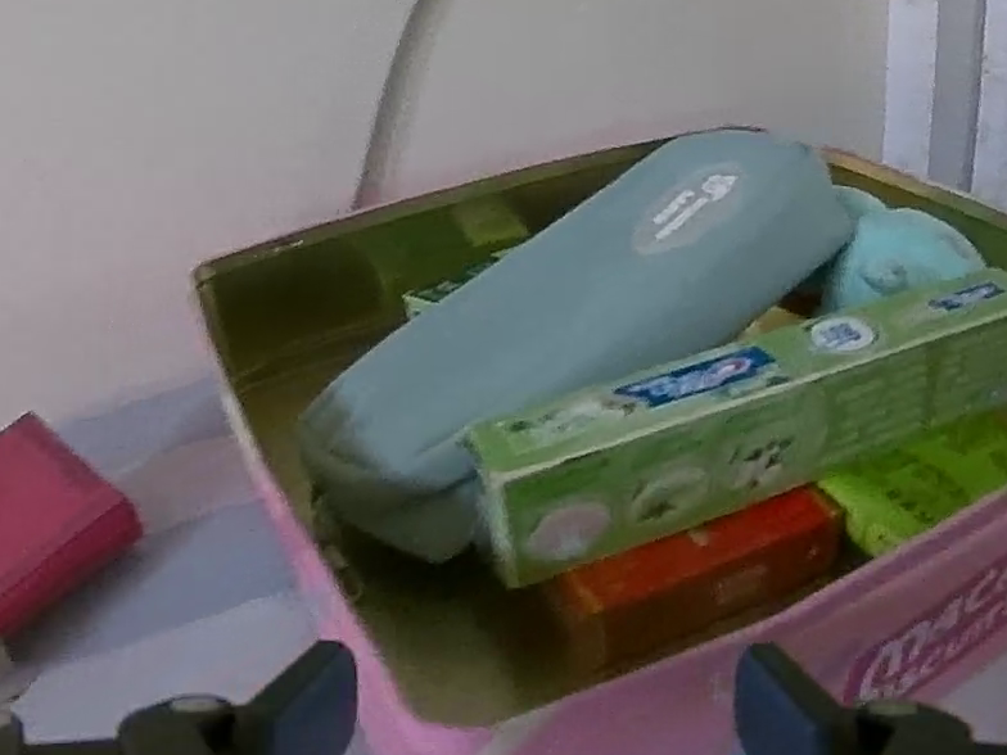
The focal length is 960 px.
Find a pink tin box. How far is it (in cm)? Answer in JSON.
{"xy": [988, 564], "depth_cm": 21.8}
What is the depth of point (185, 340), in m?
0.45
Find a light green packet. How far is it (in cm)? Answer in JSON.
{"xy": [931, 475], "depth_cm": 27.9}
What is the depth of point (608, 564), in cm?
26.7
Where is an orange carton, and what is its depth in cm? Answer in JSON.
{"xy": [692, 584], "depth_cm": 26.5}
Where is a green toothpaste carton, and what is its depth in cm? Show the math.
Pixel: (757, 435)
Edge pixels: (741, 339), (791, 488)
Apparent span = sqrt((791 - 741)^2 + (488 - 339)^2) = 157 px
Actual span ≈ 4.7 cm
Distance = focal length * actual span / apparent span = 960 * 4.7 / 157 = 28.7 cm
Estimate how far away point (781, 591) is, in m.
0.28
